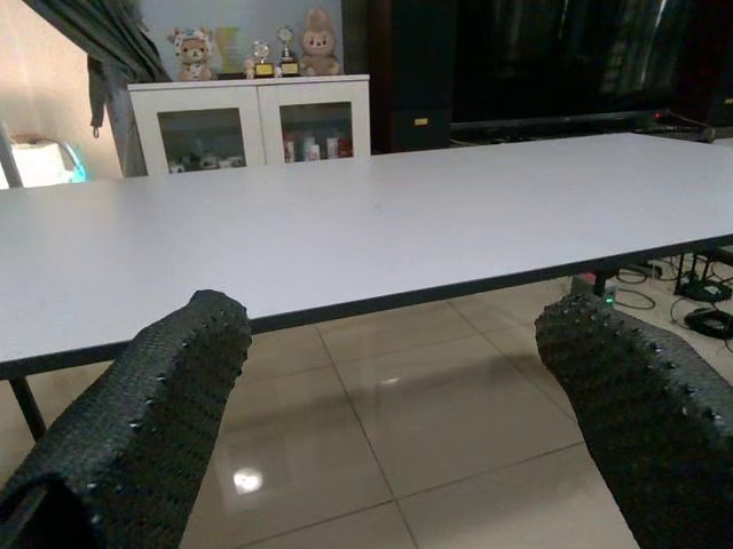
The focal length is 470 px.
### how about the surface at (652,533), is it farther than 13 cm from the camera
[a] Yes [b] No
[b] No

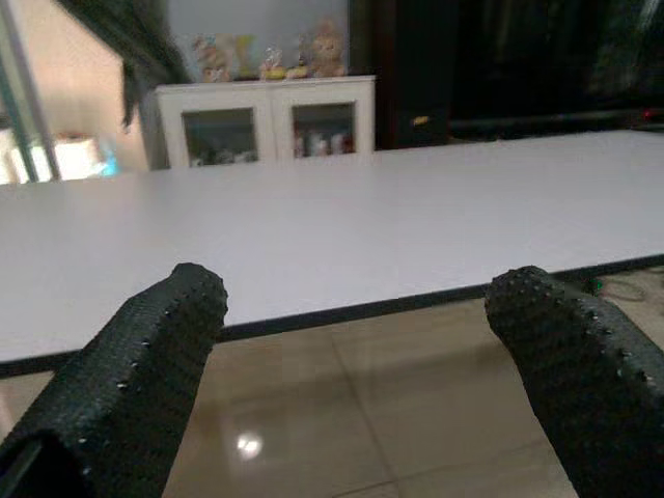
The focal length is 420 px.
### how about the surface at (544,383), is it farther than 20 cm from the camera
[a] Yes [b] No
[b] No

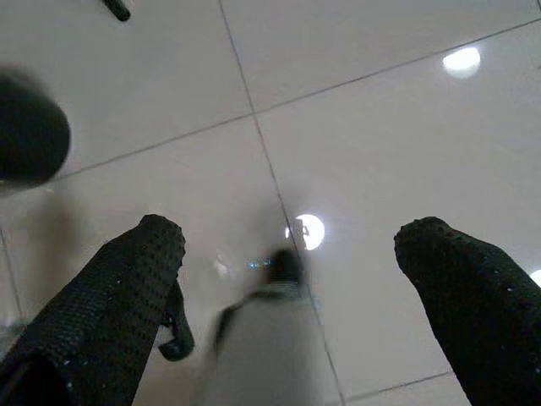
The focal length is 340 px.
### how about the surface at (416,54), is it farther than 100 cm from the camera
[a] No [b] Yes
[a] No

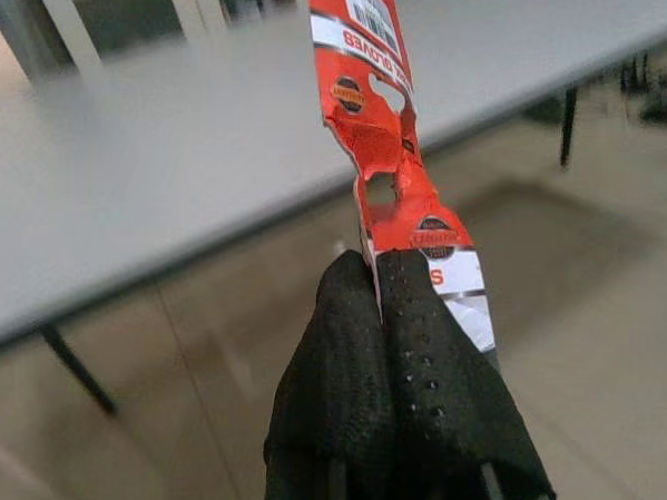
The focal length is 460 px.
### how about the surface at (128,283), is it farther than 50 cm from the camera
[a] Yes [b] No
[b] No

